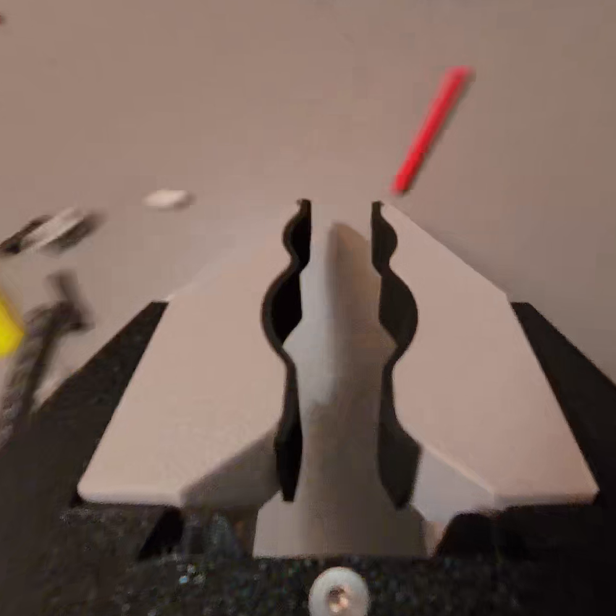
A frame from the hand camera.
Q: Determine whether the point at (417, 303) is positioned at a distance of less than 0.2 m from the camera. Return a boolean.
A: true
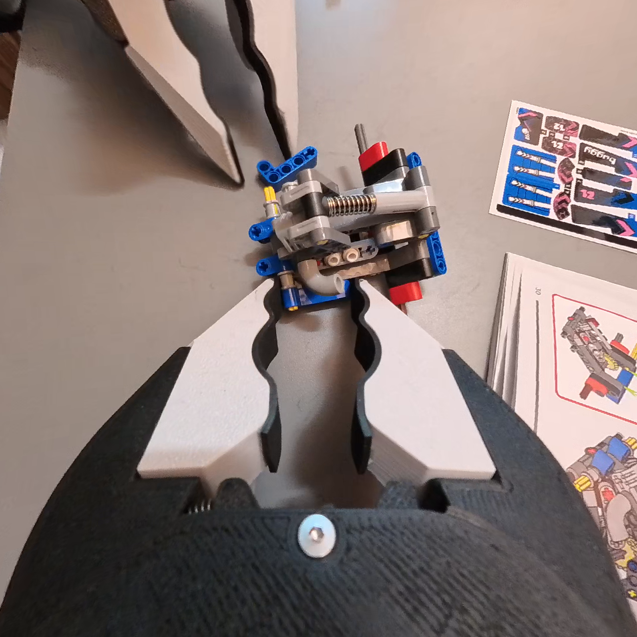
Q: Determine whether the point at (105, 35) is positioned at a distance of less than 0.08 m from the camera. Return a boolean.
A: false
